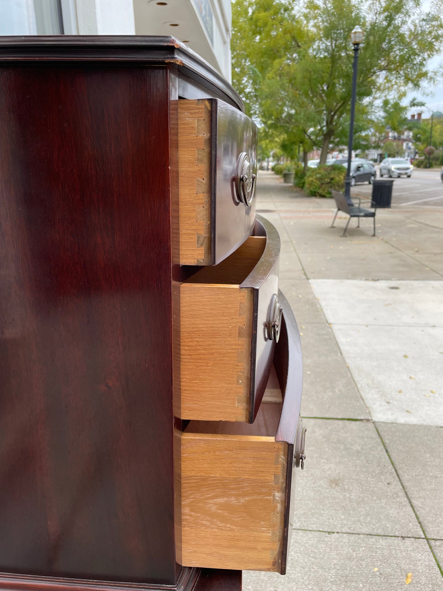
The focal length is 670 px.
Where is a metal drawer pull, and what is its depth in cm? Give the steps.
Position in the image: (244, 179)
Edge pixels: (243, 152), (247, 206)
Span in pixels = √((247 - 243)² + (206 - 152)²) = 54 px
Actual span ≈ 6.6 cm
Distance from the camera = focal length × actual span / span in pixels = 670 × 6.6 / 54 = 81.9 cm
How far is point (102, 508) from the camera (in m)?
0.790
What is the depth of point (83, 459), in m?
0.780
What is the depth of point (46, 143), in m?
0.696
